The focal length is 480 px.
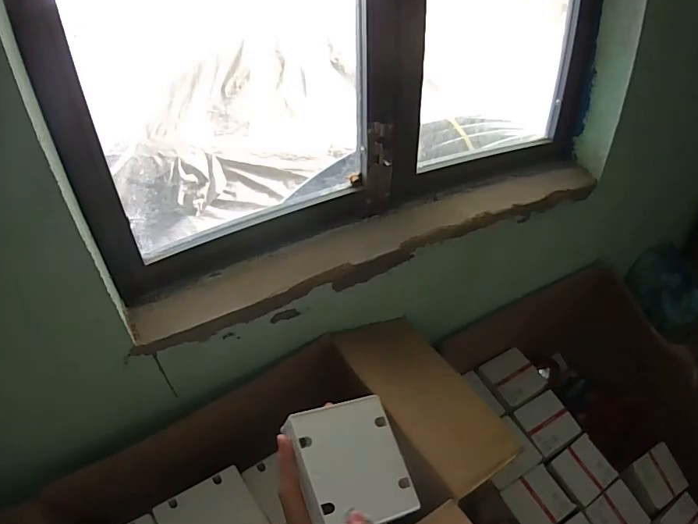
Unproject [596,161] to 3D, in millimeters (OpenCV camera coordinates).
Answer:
(475, -210, 828)

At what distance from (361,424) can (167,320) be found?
0.834 feet

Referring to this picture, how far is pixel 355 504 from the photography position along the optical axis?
16.57 inches

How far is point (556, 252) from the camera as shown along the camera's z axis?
2.997 feet

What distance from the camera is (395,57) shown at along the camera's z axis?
1.856ft

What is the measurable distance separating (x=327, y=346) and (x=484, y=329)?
14.99 inches

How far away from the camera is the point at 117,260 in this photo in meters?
0.514

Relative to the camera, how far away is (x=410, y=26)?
1.792 feet

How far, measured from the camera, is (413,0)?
0.527m

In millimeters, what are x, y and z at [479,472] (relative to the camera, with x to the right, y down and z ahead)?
(167, 251, 538)

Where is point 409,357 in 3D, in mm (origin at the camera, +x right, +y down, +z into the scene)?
(89, 136, 686)

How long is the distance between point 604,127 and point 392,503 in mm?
758

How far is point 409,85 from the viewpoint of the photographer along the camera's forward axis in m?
0.607

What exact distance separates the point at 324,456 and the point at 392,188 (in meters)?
0.402

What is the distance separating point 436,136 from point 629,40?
2.180ft

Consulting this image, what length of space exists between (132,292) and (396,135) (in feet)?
1.328

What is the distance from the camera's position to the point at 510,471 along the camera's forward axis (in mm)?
802

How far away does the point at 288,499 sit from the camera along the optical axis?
43.8 cm
